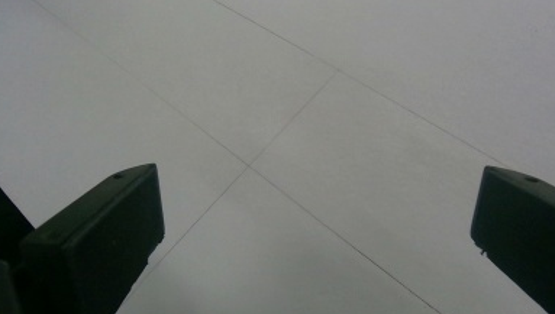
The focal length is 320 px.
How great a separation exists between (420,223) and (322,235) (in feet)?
0.180

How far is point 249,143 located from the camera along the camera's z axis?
20.2 centimetres

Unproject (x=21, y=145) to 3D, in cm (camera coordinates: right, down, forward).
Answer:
(-17.4, -0.8, 21.8)

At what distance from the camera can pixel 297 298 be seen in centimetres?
16.2

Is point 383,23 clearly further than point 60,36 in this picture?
No

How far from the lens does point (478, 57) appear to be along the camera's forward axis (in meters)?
0.214

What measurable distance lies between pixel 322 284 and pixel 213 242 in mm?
64

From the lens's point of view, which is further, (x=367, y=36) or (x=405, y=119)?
(x=367, y=36)

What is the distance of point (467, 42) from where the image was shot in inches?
8.66

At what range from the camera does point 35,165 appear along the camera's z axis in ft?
0.688

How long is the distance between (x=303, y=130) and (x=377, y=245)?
8.2cm

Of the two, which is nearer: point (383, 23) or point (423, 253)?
point (423, 253)

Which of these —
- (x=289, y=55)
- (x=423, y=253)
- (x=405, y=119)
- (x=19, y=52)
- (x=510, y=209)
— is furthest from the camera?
(x=19, y=52)

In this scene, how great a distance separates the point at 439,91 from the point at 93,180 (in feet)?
0.757

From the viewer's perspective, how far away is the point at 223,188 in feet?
0.627

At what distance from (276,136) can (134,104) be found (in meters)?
0.105

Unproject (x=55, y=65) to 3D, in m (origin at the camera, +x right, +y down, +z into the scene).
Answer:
(-0.170, -0.070, 0.246)

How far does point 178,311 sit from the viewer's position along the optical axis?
0.542 ft

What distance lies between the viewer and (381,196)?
18.0 centimetres

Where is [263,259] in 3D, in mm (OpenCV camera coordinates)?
(-8, 56, 172)

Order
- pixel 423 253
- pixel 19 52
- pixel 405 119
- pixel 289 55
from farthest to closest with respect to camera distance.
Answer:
pixel 19 52, pixel 289 55, pixel 405 119, pixel 423 253

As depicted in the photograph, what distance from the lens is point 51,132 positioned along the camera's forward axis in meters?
0.220

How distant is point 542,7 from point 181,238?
0.982 ft
